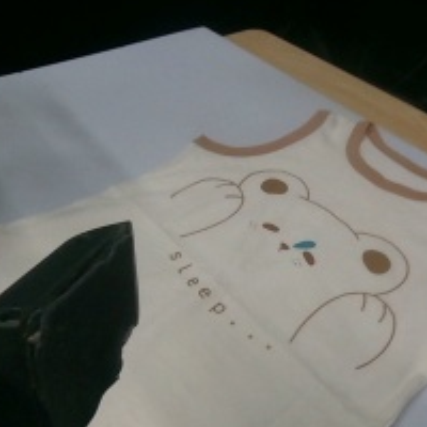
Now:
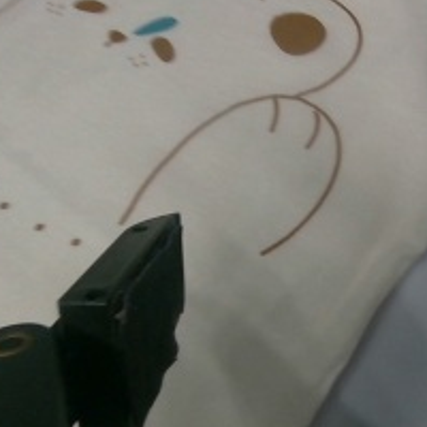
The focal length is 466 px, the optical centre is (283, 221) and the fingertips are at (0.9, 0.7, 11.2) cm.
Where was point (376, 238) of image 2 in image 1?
[410, 370]
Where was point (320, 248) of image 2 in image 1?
[383, 370]
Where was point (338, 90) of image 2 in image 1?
[395, 295]
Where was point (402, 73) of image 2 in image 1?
out of view
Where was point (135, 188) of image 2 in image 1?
[296, 327]
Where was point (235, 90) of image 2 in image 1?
[344, 286]
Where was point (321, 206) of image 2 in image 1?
[385, 350]
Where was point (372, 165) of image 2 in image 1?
[410, 335]
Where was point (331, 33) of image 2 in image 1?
[393, 265]
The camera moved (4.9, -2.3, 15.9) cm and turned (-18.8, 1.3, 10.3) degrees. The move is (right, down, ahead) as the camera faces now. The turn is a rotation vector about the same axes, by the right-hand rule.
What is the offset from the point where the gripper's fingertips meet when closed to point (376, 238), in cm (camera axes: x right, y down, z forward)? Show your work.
Match in image 1: (410, 370)
Lens distortion: small
With the camera's turn undone = (410, 370) rotated by (18.8, -1.3, -10.3) degrees = (404, 190)
Parallax in y = 190 - 238 = -48 px
Pixels from centre = 190 - 221 = -31 px
Depth = (focal length * move down - pixels from centre * move ahead) / parallax = (466 * (-2.3) - (-31) * 15.9) / (-48) = (-1071.8 - (-492.9)) / (-48) = -578.9 / (-48) = 12.1 cm
Right of the camera = (x - centre x) * depth / focal length = (376 - 283) * 12.1 / 466 = 2.4 cm
Down from the camera = (y - centre y) * depth / focal length = (238 - 221) * 12.1 / 466 = 0.4 cm
From the fingertips = (right, down, depth) - fingertips = (2.4, 0.4, 12.1) - (0.9, 0.7, 11.2) = (1.5, -0.3, 0.9) cm
Between the fingers? maybe
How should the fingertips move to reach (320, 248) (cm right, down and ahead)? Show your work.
Match in image 1: (383, 370)
Lens distortion: small
With the camera's turn undone = (383, 370) rotated by (18.8, -1.3, -10.3) degrees = (378, 195)
Parallax in x = 378 - 320 = 58 px
Pixels from centre = 378 - 283 = 95 px
Depth = (focal length * move right - pixels from centre * move ahead) / parallax = (466 * 4.9 - 95 * 15.9) / 58 = (2283.4 - 1510.5) / 58 = 772.9 / 58 = 13.3 cm
Right of the camera = (x - centre x) * depth / focal length = (320 - 283) * 13.3 / 466 = 1.1 cm
Down from the camera = (y - centre y) * depth / focal length = (248 - 221) * 13.3 / 466 = 0.8 cm
From the fingertips = (right, down, depth) - fingertips = (1.1, 0.8, 13.3) - (0.9, 0.7, 11.2) = (0.2, 0.1, 2.1) cm
Between the fingers? no
